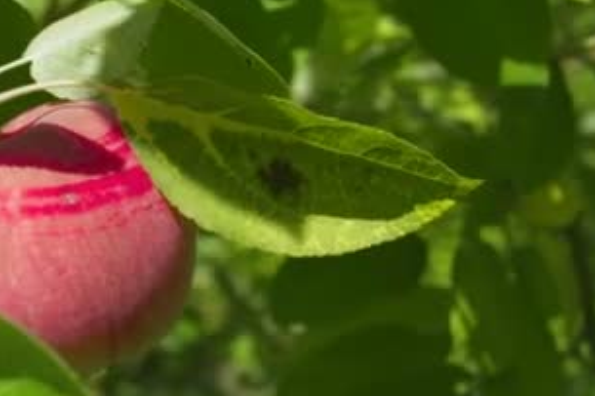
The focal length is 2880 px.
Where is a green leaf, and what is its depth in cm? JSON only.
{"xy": [281, 170], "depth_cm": 74.1}
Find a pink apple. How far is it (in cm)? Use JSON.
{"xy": [61, 235], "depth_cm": 72.7}
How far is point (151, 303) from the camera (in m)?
0.74
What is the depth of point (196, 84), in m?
0.74
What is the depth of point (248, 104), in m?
0.74
